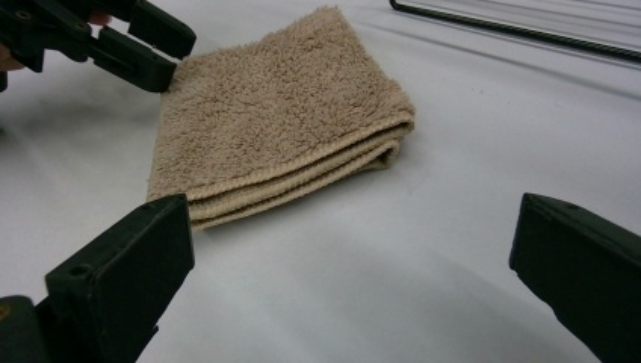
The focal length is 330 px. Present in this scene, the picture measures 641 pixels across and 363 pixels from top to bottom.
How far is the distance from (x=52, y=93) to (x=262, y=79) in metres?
0.20

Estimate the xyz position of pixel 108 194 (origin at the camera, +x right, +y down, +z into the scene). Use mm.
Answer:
(-120, 8, 186)

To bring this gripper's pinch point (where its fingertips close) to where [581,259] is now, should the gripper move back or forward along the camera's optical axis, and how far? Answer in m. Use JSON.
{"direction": "back", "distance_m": 0.044}

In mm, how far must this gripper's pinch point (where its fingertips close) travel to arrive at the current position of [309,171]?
40

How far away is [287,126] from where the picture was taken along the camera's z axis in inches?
6.45

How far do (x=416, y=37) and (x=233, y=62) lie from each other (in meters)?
0.12

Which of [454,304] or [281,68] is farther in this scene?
[281,68]

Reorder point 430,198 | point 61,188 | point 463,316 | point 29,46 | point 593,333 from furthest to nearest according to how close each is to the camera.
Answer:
point 61,188 > point 29,46 > point 430,198 > point 463,316 > point 593,333

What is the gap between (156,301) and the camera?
72mm

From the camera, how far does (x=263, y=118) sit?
0.563ft

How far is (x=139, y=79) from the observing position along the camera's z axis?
7.59 inches

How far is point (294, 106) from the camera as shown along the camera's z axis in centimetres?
17.3

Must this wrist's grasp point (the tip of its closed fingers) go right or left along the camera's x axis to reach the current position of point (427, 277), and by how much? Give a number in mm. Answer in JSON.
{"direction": "right", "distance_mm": 32}

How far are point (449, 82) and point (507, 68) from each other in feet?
0.11

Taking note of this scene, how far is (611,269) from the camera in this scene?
6.2 cm

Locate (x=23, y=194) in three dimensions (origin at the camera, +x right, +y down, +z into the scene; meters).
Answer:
(-0.182, 0.008, 0.200)

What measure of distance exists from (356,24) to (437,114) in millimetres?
110

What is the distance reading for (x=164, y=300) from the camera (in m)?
0.07

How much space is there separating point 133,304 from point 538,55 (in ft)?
0.73

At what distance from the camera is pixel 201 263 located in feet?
0.48

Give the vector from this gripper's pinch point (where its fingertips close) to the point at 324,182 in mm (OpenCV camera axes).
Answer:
(-7, -6, 39)

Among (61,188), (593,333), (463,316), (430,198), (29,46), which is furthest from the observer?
(61,188)

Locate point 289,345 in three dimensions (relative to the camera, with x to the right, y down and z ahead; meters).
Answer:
(-0.011, 0.060, 0.119)

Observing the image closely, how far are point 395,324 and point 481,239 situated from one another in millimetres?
48

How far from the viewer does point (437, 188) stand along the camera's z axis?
0.15m

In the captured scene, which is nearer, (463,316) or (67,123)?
(463,316)

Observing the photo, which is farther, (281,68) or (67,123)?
(67,123)
